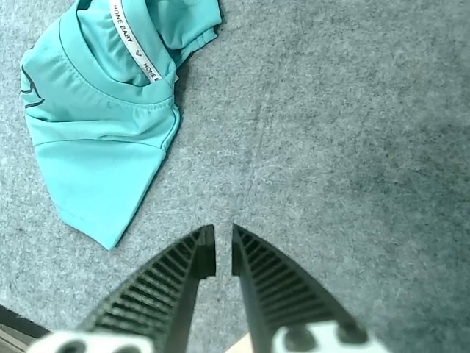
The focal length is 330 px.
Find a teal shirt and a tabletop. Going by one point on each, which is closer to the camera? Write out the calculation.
Teal shirt: pixel (103, 147), depth ~ 30.8 cm
Tabletop: pixel (352, 147), depth ~ 24.9 cm
Compare the depths: 24.9 < 30.8
Closer: tabletop
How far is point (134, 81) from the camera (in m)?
0.279
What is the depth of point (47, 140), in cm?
31.4
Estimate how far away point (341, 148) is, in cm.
25.1
